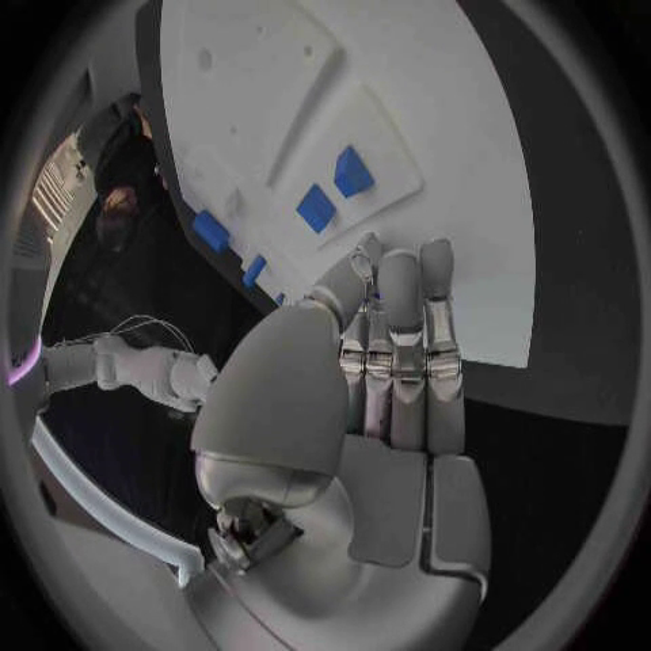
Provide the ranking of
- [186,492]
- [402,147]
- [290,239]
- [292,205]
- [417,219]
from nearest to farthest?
[402,147], [417,219], [292,205], [290,239], [186,492]

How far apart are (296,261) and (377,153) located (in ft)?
0.497

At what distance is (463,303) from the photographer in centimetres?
12.4

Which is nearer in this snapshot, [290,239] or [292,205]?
[292,205]

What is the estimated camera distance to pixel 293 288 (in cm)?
27.2

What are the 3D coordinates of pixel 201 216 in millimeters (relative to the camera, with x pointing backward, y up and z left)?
(-237, 144, 205)

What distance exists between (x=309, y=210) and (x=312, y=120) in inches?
1.84

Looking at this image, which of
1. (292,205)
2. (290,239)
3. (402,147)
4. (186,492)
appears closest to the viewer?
(402,147)

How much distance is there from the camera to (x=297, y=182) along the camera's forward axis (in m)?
0.122

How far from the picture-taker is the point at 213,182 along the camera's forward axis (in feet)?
0.507

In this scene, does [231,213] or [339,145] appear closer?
[339,145]

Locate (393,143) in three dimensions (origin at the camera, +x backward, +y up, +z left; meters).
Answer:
(-0.069, 0.072, -0.032)

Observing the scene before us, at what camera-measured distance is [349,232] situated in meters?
0.140

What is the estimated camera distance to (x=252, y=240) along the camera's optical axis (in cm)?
24.2

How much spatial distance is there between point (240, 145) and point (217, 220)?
187 millimetres

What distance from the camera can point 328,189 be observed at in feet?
0.359

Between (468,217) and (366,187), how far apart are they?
0.195 ft

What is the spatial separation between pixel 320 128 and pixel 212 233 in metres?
0.250

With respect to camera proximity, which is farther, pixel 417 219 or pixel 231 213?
pixel 231 213

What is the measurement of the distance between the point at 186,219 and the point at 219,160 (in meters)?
0.370

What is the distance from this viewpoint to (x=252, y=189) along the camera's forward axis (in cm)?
15.6

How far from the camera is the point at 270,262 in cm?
23.6

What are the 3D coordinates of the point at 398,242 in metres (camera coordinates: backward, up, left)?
(-0.121, 0.049, -0.051)
